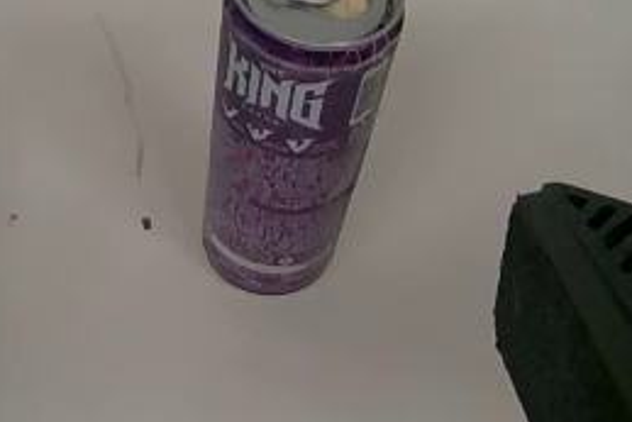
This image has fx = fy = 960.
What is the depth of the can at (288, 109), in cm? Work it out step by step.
Real size ≈ 5.3 cm
Edges: (215, 91), (372, 130)
Size in the image = √((372 - 215)² + (130 - 91)²) = 162 px
Depth = focal length · real size / size in the image = 960 · 5.3 / 162 = 31.4 cm
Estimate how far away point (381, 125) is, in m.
0.456
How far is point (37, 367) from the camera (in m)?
0.373
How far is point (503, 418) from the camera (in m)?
0.372
